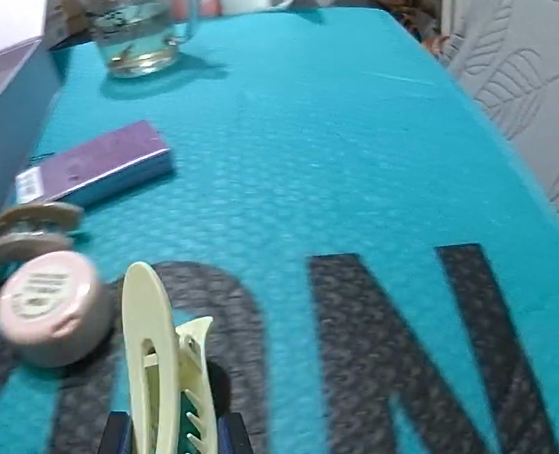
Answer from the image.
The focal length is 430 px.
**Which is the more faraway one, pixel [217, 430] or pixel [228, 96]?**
Pixel [228, 96]

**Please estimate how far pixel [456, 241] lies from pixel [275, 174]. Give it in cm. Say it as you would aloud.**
Ten centimetres

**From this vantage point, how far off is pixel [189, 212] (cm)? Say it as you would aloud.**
Twenty-one centimetres

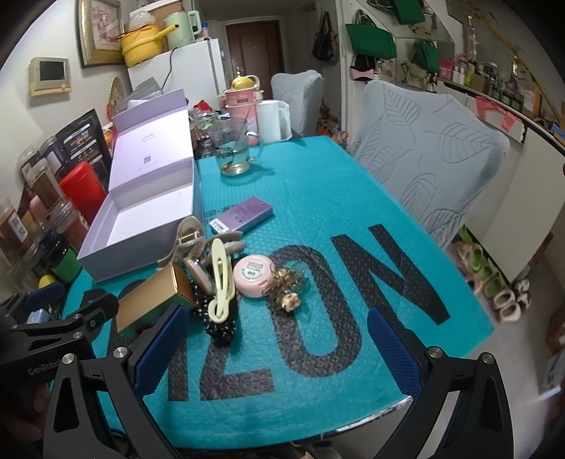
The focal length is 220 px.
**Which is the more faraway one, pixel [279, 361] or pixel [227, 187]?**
Pixel [227, 187]

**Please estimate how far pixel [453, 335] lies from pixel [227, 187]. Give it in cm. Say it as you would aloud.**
Forty-four centimetres

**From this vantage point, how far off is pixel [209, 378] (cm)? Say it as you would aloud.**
Seventeen centimetres

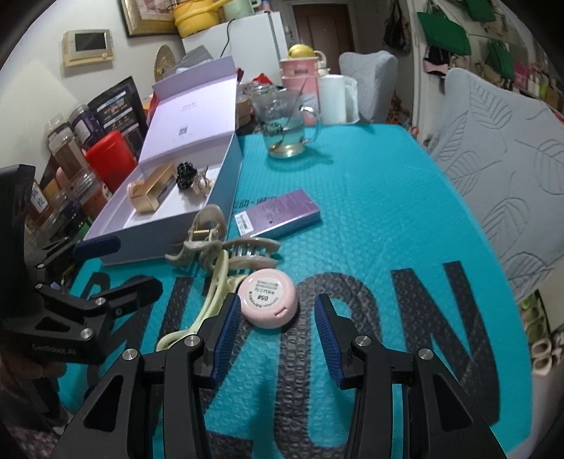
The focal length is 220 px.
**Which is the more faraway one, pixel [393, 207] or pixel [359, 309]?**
Pixel [393, 207]

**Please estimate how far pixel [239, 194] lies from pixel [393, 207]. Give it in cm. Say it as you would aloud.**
Twenty-one centimetres

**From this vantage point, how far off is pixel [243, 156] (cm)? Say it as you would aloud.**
Thirty-nine centimetres

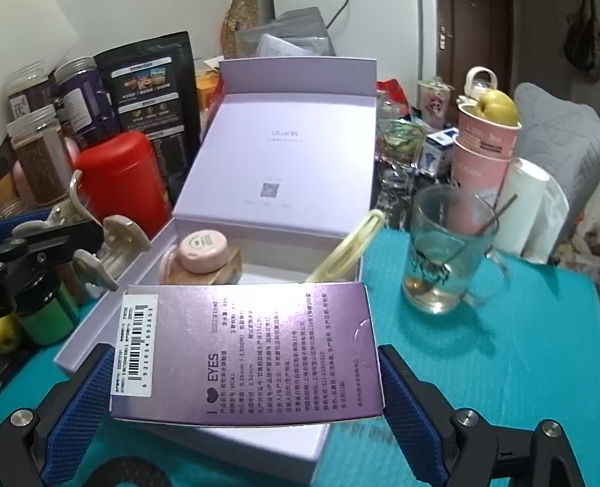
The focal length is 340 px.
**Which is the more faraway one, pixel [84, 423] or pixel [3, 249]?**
Pixel [3, 249]

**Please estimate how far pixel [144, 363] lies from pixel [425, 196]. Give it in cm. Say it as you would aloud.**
Twenty-nine centimetres

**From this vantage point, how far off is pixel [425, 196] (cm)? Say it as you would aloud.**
Thirty-one centimetres

